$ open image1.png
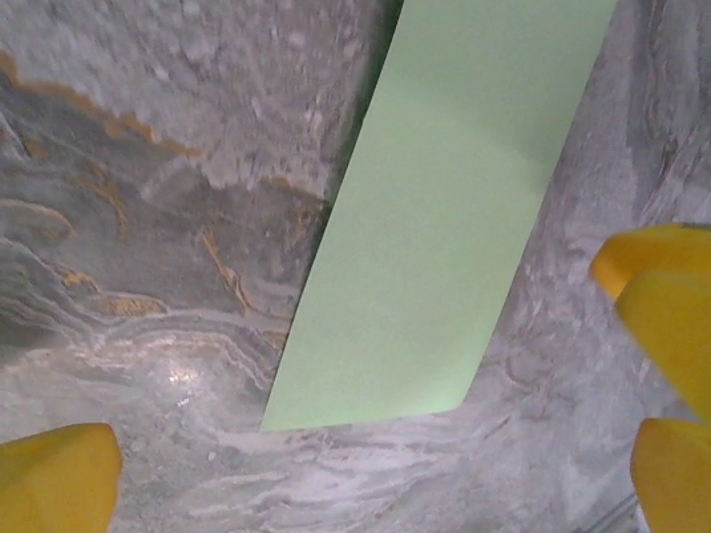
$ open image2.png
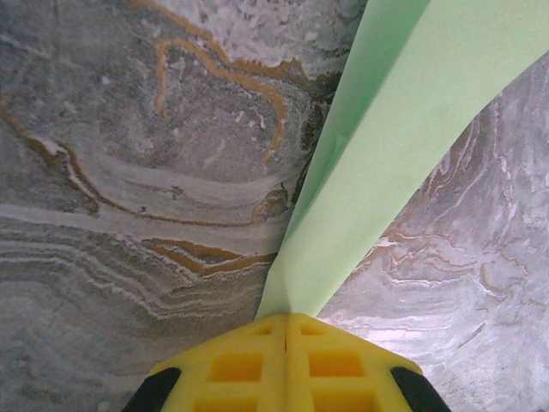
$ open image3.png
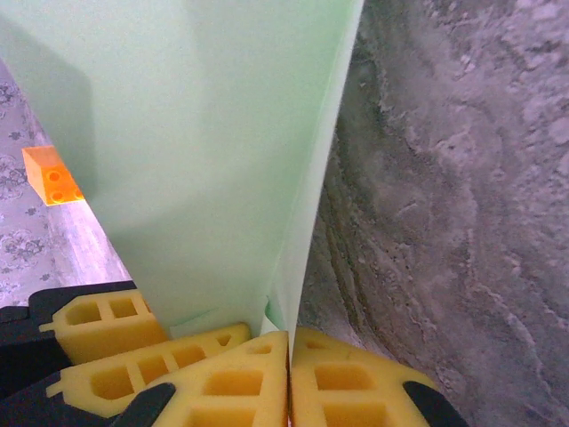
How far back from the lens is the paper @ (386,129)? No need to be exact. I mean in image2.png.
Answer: 8 cm or so.
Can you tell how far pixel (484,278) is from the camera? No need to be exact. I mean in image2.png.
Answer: The camera is 16 cm from pixel (484,278).
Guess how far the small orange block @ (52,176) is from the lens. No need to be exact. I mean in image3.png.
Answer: 27 cm, roughly.
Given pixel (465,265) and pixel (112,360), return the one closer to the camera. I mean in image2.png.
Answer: pixel (112,360)
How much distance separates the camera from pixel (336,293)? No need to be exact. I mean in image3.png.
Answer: Around 10 cm.
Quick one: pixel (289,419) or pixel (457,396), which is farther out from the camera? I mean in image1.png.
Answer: Probably pixel (457,396).
